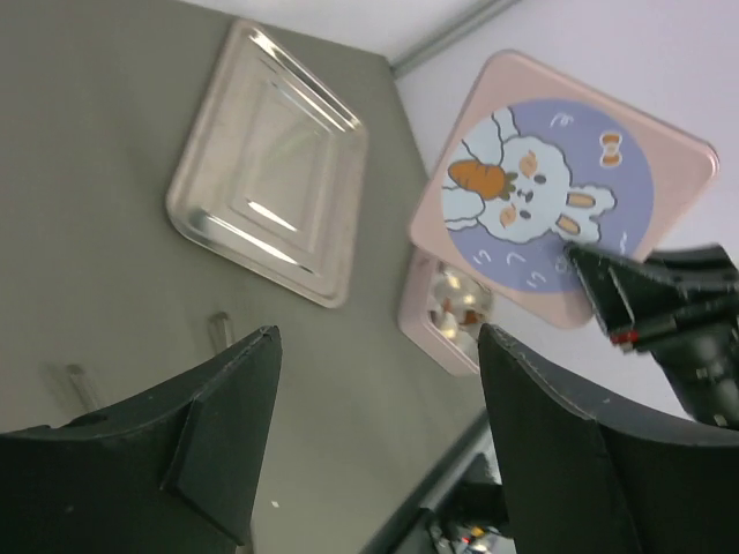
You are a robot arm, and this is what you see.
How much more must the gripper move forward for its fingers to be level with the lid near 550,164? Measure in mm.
Around 208 millimetres.
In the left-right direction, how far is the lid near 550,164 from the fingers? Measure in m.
Right 0.13 metres.
